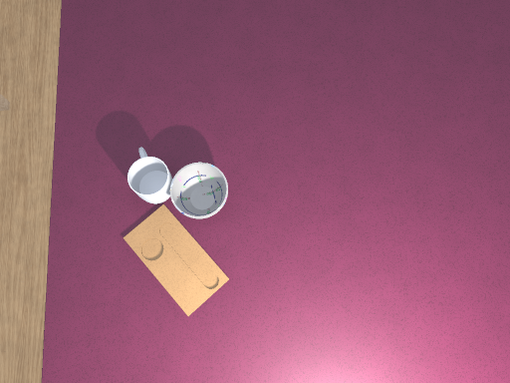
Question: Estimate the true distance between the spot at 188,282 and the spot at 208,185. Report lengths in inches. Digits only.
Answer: 8

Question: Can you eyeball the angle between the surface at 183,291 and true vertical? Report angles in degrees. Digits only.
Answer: 90

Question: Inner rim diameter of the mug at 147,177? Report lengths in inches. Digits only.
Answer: 3

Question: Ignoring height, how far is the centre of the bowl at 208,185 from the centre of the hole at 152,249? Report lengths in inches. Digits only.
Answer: 6

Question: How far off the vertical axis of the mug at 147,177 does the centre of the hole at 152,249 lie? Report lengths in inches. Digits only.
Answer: 5

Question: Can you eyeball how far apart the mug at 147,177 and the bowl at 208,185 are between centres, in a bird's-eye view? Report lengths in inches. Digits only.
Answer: 4

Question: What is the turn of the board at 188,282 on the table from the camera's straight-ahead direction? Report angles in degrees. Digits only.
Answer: 41

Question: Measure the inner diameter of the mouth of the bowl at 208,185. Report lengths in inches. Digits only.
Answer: 4

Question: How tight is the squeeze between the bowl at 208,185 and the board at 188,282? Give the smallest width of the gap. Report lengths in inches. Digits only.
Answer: 1

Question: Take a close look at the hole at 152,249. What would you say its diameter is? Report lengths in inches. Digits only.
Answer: 2

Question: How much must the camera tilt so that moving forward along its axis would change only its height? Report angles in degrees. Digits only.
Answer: 16

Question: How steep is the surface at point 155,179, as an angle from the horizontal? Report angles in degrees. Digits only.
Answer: 0

